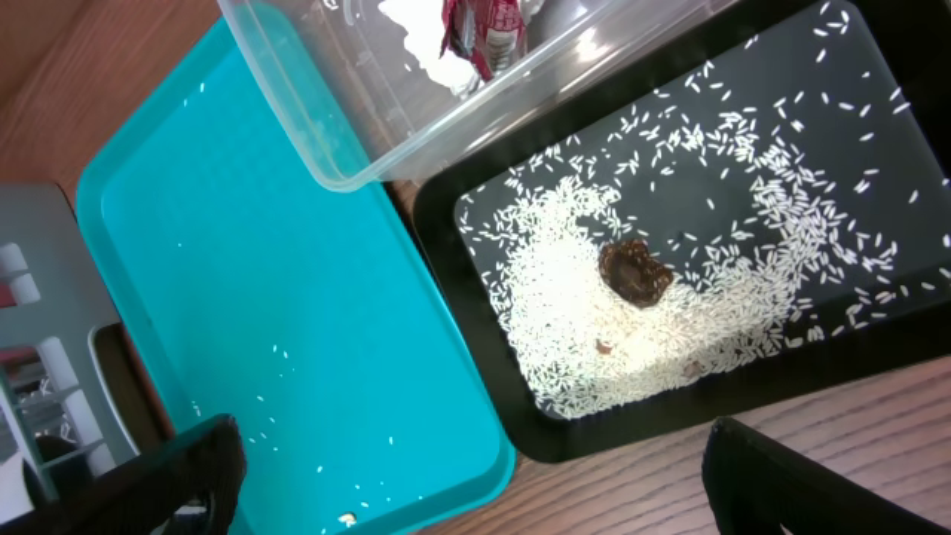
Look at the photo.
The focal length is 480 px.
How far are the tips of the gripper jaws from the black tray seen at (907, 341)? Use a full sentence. From the end effector fingertips to the black tray seen at (907, 341) it is 10 inches.
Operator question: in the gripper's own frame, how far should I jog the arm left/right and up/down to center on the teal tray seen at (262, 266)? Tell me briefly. You'd move 7 inches to the left and 4 inches down.
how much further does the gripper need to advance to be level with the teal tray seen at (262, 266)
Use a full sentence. The teal tray seen at (262, 266) lies ahead of the gripper tips, along the gripper axis, by 11 inches.
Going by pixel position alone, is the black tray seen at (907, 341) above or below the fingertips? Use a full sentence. In the shot, the black tray seen at (907, 341) is above the fingertips.
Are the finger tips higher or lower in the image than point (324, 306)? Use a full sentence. In the image, the finger tips appear lower than point (324, 306).
